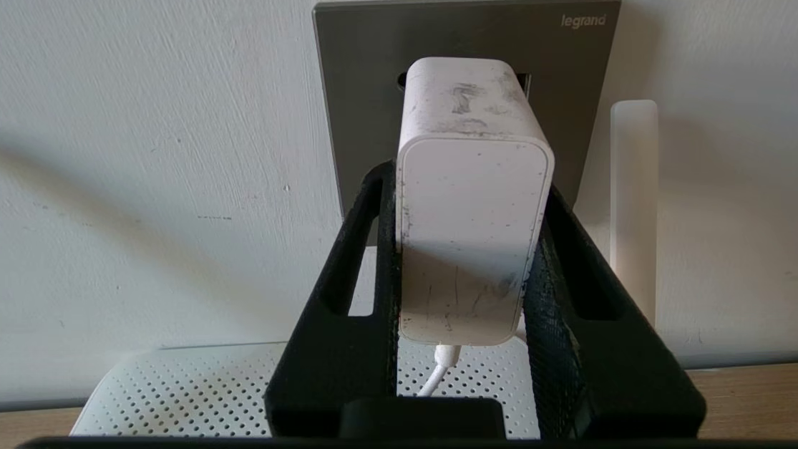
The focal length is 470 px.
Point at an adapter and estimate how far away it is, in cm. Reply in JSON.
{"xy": [473, 220], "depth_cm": 9.6}
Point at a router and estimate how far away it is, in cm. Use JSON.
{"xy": [192, 391], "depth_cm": 21.4}
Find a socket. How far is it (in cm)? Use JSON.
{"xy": [356, 77], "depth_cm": 14.4}
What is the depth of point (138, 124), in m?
0.162
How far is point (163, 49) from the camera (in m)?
0.147
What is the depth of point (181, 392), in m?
0.214
